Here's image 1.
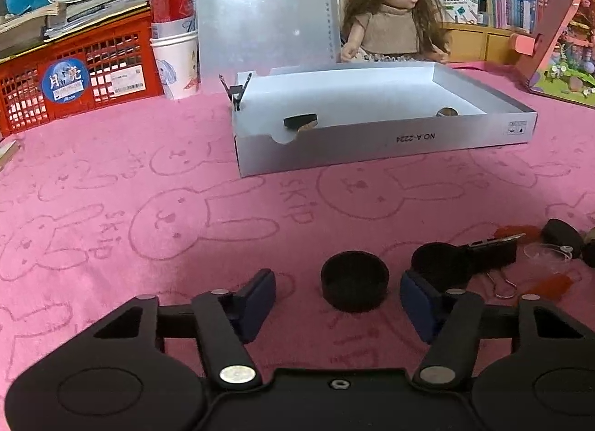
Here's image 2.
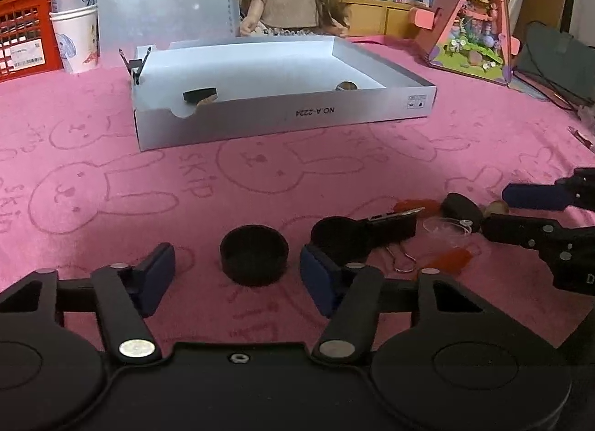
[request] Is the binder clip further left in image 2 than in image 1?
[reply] yes
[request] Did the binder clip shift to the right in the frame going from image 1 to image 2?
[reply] no
